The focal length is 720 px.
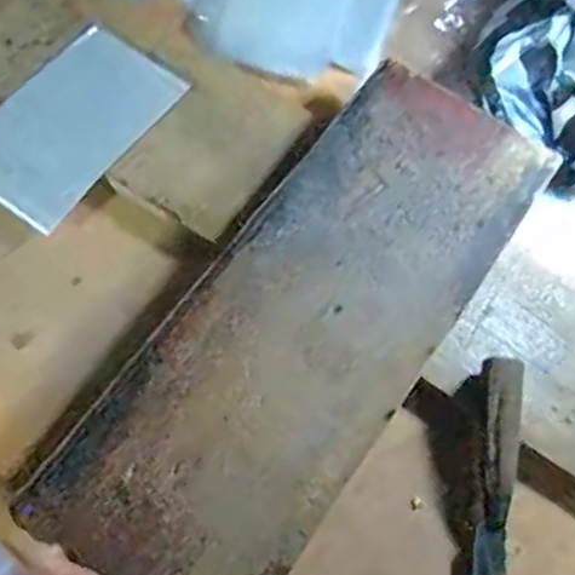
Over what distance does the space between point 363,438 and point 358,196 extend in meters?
0.194

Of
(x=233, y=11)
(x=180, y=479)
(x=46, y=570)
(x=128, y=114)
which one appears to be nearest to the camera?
(x=46, y=570)

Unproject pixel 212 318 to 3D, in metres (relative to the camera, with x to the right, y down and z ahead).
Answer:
(-0.056, 0.023, 0.543)

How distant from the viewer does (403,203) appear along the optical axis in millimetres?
586

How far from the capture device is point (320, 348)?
541 millimetres

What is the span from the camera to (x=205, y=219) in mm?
608

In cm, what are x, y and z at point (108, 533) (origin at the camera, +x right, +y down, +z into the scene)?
(-11.9, 16.4, 48.8)

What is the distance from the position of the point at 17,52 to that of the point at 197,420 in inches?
14.82

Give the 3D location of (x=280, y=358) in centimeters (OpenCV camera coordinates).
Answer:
(-0.5, 5.3, 53.9)

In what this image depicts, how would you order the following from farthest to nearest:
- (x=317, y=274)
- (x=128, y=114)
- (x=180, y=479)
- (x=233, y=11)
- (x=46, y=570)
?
(x=233, y=11) → (x=128, y=114) → (x=317, y=274) → (x=180, y=479) → (x=46, y=570)

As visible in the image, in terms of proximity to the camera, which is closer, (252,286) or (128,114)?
(252,286)

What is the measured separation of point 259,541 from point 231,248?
0.216m

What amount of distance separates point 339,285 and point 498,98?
0.234m

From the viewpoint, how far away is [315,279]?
0.560 meters

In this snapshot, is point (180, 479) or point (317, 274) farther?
point (317, 274)

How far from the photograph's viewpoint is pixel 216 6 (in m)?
0.715

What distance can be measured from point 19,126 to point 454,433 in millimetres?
431

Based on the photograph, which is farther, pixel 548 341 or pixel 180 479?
pixel 548 341

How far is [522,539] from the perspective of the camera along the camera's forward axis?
53.2 cm

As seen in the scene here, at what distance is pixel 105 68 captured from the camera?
63.3cm

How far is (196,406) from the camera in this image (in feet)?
1.716

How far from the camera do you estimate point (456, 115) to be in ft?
2.038

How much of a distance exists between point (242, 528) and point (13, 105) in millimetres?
394
